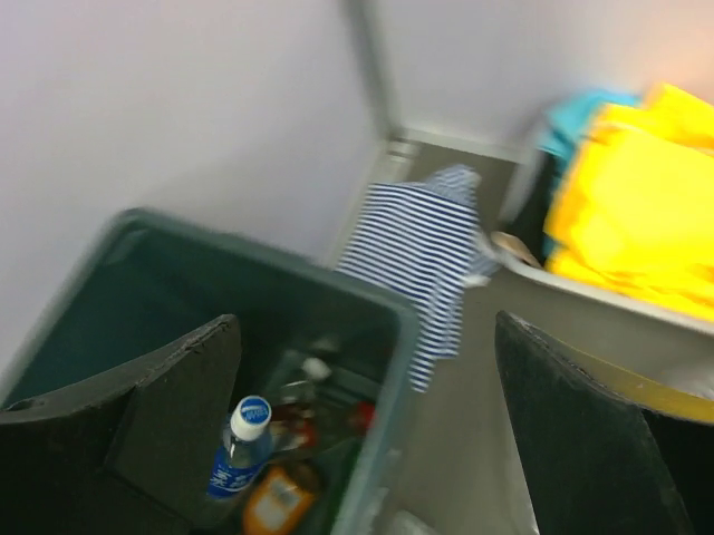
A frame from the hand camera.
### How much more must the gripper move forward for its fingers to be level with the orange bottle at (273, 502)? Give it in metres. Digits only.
0.029

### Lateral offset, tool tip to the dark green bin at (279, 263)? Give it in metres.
left 0.059

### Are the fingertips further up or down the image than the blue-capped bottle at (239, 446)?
up

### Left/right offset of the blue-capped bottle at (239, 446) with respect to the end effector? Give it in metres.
left 0.126

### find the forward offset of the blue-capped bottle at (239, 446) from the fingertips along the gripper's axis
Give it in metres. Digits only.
0.062

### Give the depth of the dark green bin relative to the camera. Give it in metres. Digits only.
0.299

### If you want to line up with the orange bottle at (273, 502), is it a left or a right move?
left

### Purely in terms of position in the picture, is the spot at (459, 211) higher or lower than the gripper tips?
higher

